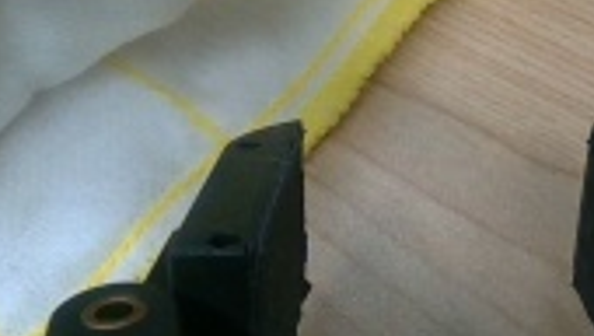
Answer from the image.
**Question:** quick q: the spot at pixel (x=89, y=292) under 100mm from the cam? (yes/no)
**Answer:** Yes

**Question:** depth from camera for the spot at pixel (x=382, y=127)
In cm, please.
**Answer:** 13.1cm

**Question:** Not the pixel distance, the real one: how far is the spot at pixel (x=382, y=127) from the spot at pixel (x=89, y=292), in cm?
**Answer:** 7.1cm

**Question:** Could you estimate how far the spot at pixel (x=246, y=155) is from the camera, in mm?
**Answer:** 89mm

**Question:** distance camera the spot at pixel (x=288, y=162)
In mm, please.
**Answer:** 86mm

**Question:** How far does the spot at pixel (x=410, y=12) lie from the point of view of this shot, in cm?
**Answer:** 13.9cm

